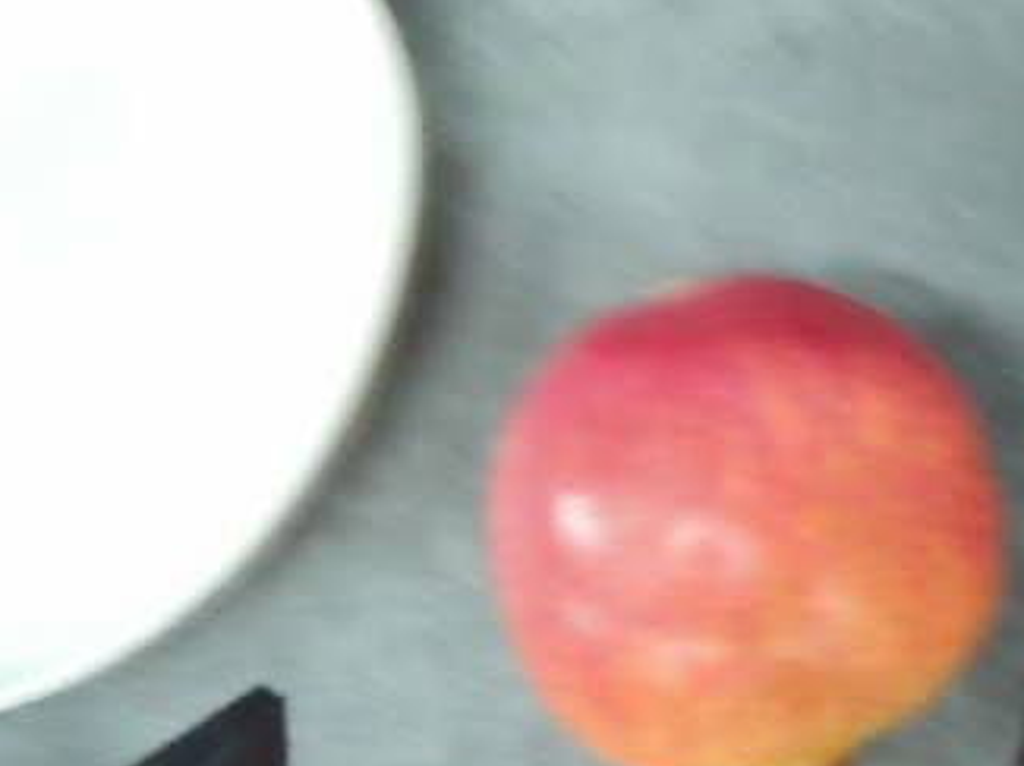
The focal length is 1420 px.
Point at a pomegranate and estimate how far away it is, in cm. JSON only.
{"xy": [745, 512], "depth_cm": 18.8}
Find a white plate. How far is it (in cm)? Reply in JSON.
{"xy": [39, 244], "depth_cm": 34.4}
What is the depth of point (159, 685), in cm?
29.8
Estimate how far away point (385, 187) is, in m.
0.283
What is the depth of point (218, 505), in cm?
29.9
